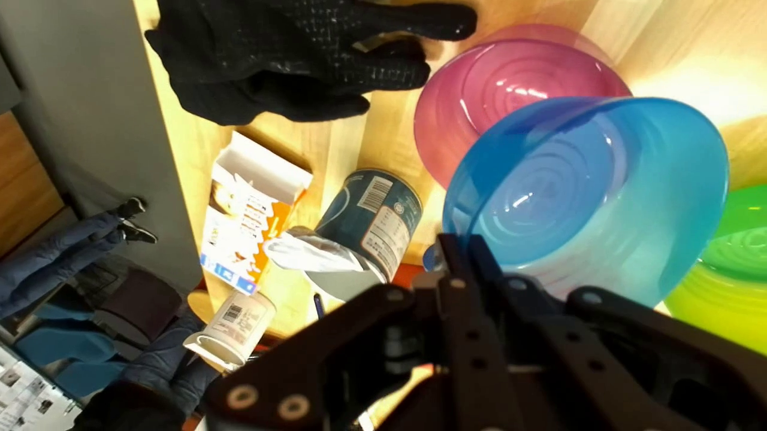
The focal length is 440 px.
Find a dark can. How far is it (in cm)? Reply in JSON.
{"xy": [374, 213], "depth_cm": 33.5}
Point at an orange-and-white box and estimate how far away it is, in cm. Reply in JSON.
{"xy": [259, 183], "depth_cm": 40.2}
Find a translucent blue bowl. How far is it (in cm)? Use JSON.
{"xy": [587, 189], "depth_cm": 19.6}
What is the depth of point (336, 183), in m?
0.402
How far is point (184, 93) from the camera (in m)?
0.360
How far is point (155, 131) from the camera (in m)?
2.268
